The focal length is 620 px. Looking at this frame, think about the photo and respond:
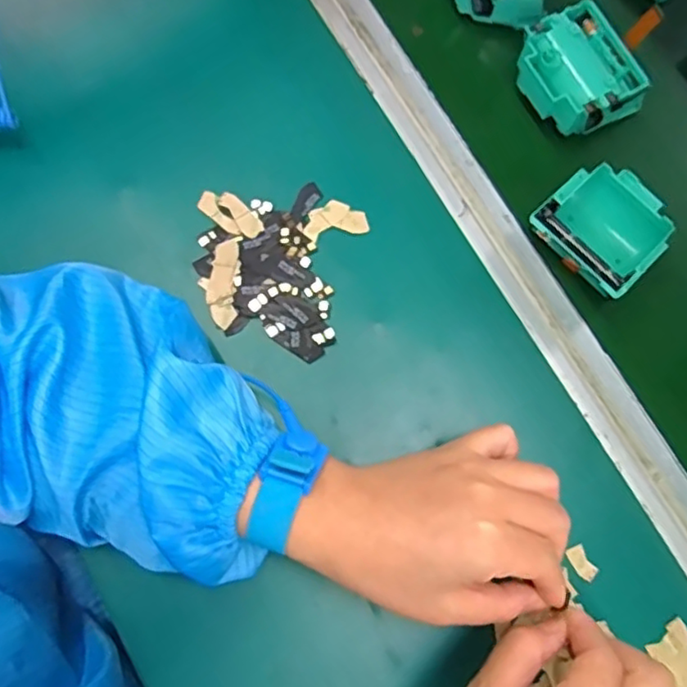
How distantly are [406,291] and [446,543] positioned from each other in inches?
6.86

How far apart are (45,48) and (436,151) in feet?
0.928

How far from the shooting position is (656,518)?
0.374 m

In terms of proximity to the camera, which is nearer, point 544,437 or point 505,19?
point 544,437

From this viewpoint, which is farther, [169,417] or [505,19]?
[505,19]

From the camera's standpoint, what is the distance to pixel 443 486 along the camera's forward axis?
296mm

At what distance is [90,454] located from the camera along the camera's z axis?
29.1 centimetres

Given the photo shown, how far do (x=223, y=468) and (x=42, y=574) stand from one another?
0.124m

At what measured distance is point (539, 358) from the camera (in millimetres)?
397

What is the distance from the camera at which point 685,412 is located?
39.6cm

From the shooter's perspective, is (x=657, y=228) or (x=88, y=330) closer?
(x=88, y=330)

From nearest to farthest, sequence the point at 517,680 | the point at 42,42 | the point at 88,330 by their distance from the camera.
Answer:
the point at 517,680
the point at 88,330
the point at 42,42

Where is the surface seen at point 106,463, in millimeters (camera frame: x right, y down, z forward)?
(-112, 57, 294)

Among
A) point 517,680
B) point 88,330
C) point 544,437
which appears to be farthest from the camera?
point 544,437

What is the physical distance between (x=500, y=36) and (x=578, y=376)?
0.261 metres

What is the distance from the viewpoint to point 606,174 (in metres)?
0.401

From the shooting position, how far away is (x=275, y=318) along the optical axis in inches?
15.33

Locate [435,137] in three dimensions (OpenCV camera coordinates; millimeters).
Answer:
(63, -141, 434)

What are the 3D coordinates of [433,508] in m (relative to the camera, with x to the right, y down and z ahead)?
(0.042, 0.077, 0.288)

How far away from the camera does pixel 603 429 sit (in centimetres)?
38.7

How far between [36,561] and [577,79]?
440mm

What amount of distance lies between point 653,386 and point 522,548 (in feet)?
0.595

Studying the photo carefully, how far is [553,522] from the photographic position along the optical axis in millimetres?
301
